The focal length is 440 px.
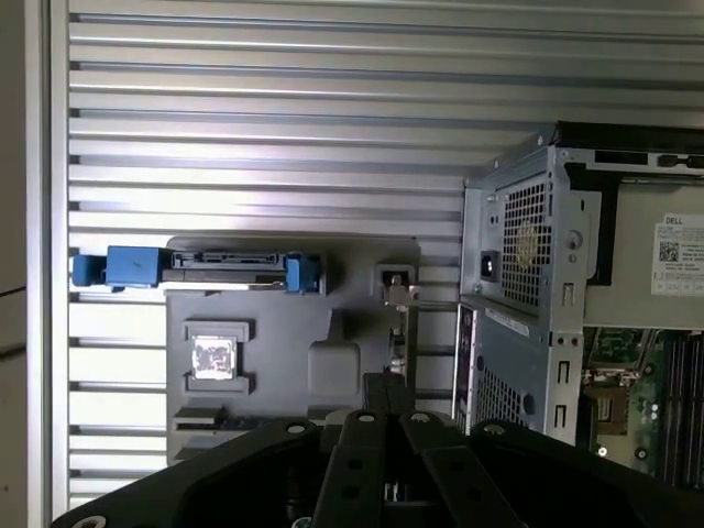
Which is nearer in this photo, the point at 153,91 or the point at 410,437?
the point at 410,437

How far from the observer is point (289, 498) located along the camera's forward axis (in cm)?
10.9

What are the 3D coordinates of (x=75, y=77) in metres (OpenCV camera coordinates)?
(-0.238, -0.164, 0.368)

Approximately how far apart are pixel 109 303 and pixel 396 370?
258mm

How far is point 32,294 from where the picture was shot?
374 millimetres

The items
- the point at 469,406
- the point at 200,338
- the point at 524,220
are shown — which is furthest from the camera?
the point at 200,338

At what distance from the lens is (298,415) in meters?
0.373

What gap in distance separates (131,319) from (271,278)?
220 millimetres

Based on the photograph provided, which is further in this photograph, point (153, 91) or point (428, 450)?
point (153, 91)

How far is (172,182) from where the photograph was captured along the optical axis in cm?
37.3

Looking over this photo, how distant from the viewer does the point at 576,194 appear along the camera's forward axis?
0.208m

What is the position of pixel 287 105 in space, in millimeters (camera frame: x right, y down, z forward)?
(-56, -140, 371)

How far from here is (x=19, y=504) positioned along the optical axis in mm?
1220

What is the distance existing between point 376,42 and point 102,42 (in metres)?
0.234

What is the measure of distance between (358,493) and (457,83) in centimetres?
36.3

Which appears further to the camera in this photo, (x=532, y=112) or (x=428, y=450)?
(x=532, y=112)

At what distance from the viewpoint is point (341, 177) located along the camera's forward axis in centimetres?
37.4

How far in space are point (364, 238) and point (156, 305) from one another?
0.190 meters

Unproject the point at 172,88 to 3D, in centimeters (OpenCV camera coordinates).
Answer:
(-15.5, -15.5, 36.9)

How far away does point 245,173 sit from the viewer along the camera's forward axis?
0.373 metres

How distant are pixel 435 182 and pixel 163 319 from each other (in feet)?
0.868

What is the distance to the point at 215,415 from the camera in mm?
359

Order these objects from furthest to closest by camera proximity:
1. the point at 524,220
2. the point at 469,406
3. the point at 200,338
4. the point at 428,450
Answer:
the point at 200,338, the point at 469,406, the point at 524,220, the point at 428,450
